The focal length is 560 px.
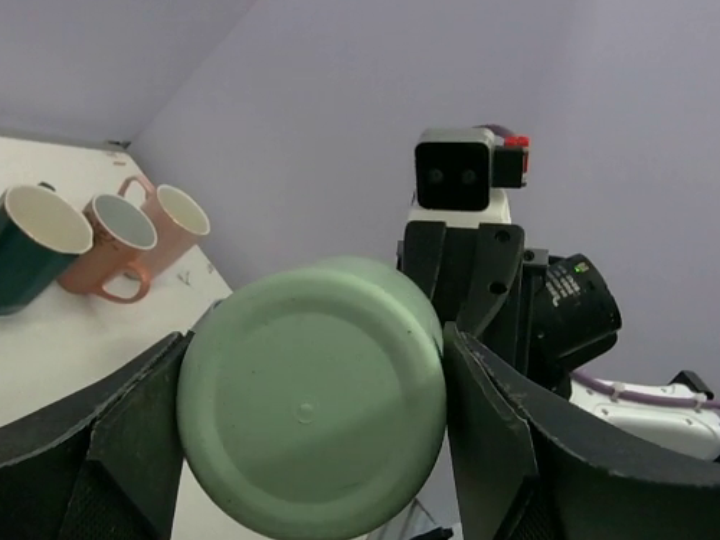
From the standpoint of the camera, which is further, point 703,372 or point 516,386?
point 703,372

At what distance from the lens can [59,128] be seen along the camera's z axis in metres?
0.83

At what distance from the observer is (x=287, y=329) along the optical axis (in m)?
0.12

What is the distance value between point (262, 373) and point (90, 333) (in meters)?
0.56

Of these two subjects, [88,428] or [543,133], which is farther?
[543,133]

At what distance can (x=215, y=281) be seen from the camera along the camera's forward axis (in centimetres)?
88.6

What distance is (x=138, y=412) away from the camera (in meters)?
0.10

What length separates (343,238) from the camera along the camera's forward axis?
908mm

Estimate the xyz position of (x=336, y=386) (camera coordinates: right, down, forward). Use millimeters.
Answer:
(-5, 25, 118)

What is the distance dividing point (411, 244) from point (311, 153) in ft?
2.15

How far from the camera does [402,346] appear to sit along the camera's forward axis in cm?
11.8

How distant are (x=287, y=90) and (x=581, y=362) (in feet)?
2.31

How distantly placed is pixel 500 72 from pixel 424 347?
2.562 ft

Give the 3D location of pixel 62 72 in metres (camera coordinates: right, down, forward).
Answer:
(-0.403, -0.267, 0.749)

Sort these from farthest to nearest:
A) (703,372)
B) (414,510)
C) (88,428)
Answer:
(414,510), (703,372), (88,428)

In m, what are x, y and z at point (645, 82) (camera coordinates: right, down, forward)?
(0.383, -0.251, 0.760)

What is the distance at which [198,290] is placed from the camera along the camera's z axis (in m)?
0.83

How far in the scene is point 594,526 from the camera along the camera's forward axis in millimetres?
55

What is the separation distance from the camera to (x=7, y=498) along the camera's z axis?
0.07 metres

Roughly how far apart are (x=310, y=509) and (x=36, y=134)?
0.86m

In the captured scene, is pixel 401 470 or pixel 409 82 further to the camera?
pixel 409 82

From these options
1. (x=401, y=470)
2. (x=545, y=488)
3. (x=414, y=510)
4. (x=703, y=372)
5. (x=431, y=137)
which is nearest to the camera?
(x=545, y=488)
